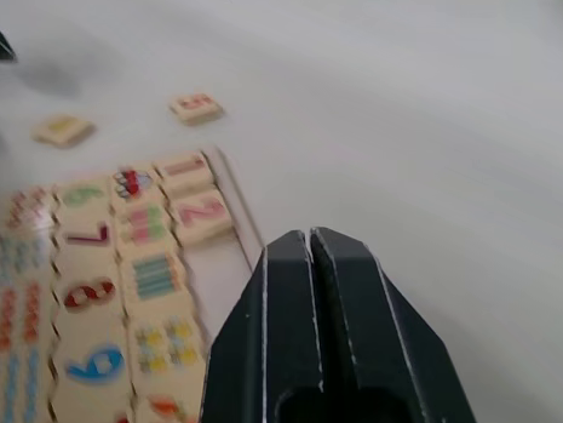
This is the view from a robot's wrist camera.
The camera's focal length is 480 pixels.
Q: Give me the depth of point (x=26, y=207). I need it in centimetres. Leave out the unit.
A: 25.3
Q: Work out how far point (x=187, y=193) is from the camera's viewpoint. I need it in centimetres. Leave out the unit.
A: 25.9
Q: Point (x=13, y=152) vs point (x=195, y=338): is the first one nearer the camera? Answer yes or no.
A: no
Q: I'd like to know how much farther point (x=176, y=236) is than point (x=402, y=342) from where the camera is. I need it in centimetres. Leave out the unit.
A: 16.9
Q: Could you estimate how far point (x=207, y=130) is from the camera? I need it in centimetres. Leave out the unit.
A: 31.4
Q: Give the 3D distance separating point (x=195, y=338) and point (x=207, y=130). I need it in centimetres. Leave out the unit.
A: 16.3
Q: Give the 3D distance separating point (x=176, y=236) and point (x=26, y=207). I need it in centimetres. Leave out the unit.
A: 9.0
